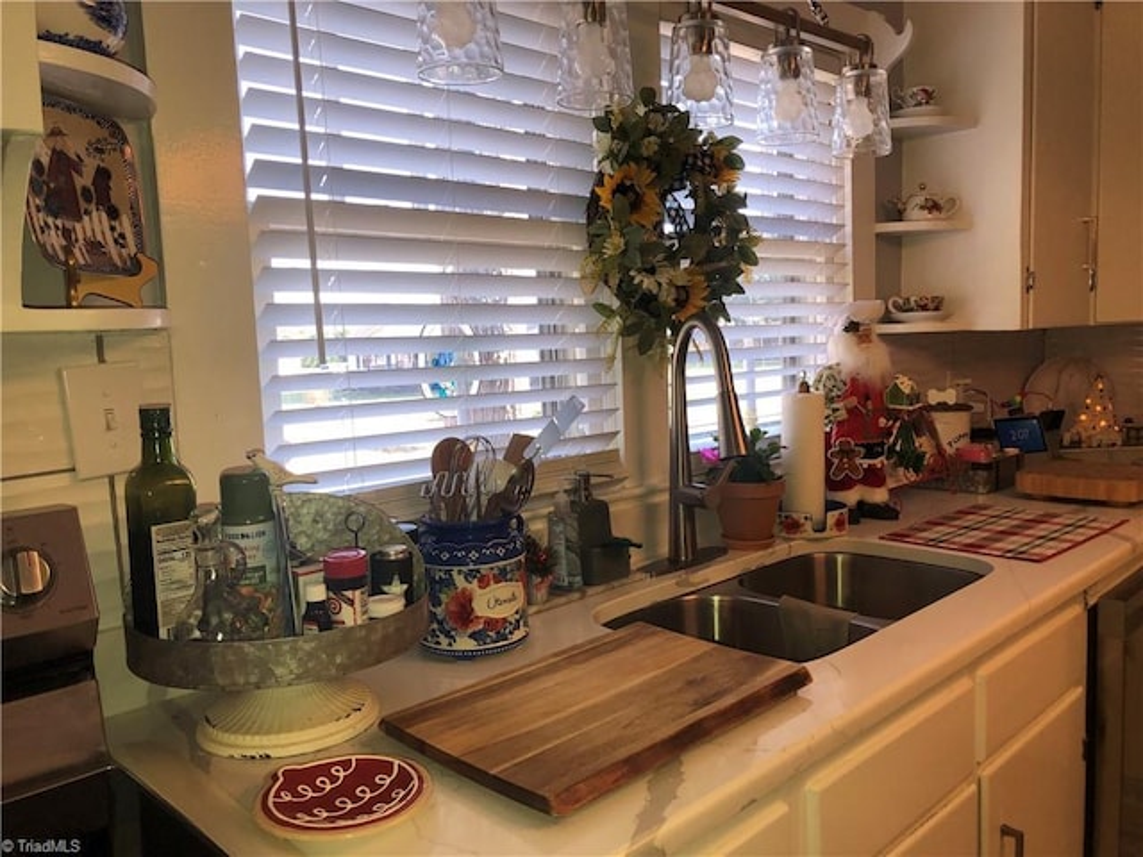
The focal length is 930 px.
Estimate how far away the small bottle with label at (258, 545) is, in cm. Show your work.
Opposite edges: (239, 465), (271, 636)
Physical size: about 19.4 cm
Apparent size = sqrt((271 - 239)^2 + (636 - 465)^2) = 174 px
Distance = focal length * physical size / apparent size = 930 * 19.4 / 174 = 103.7 cm
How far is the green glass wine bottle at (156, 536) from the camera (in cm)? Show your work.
Opposite edges: (160, 404), (160, 638)
Physical size: about 26.2 cm
Apparent size = 638 - 404 = 234 px
Distance = focal length * physical size / apparent size = 930 * 26.2 / 234 = 104.1 cm
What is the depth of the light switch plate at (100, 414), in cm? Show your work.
Opposite edges: (100, 363), (100, 478)
Physical size: about 13.7 cm
Apparent size = 478 - 363 = 115 px
Distance = focal length * physical size / apparent size = 930 * 13.7 / 115 = 110.8 cm
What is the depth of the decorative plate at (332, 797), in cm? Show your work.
Opposite edges: (256, 811), (427, 782)
Physical size: about 16.5 cm
Apparent size = sqrt((427 - 256)^2 + (811 - 782)^2) = 173 px
Distance = focal length * physical size / apparent size = 930 * 16.5 / 173 = 88.7 cm
